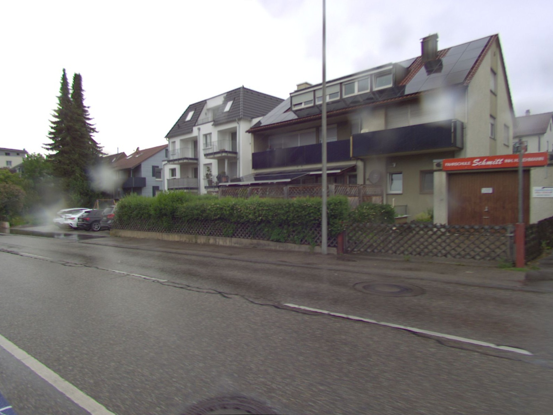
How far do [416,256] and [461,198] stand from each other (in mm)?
5005

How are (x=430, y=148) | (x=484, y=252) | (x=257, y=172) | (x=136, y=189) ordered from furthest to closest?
(x=136, y=189) > (x=257, y=172) > (x=430, y=148) > (x=484, y=252)

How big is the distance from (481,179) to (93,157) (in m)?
40.9

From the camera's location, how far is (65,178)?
37.8 metres

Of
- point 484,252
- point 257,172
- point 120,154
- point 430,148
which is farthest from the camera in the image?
point 120,154

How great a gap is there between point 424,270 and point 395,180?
11297mm

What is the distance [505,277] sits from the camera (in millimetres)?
7922

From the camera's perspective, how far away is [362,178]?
20.5 meters

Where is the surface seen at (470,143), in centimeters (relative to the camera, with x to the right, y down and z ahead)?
(934, -299, 1744)

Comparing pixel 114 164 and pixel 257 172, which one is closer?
pixel 257 172

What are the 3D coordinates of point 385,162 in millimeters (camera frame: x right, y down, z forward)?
(5967, -2414, 19573)

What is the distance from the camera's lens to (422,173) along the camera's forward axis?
61.2 feet

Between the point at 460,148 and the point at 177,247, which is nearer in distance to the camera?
the point at 177,247

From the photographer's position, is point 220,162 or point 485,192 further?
point 220,162

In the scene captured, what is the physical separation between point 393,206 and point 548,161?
15.5 feet

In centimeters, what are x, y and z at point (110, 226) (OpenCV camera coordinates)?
(-967, 105, 1934)

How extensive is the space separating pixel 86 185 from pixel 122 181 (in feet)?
19.8

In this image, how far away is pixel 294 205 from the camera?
11270mm

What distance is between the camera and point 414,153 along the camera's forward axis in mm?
18650

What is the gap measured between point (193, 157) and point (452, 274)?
103ft

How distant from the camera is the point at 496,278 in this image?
8075 millimetres

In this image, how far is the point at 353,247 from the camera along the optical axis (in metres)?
10.3

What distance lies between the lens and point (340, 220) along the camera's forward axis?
10.5m
